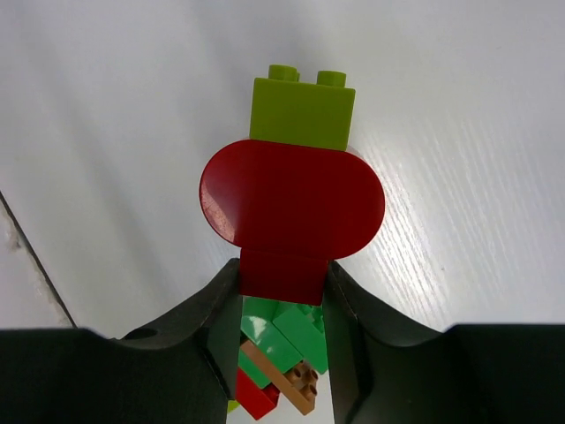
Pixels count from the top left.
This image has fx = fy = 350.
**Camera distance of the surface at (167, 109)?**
9.0 inches.

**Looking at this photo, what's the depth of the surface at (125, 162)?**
The camera is 9.4 inches from the surface at (125, 162).

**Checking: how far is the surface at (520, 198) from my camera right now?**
Estimated at 8.4 inches.

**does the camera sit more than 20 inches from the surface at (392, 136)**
nope

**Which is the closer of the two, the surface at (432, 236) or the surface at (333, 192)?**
The surface at (333, 192), it seems.

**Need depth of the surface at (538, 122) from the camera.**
The camera is 8.0 inches from the surface at (538, 122).

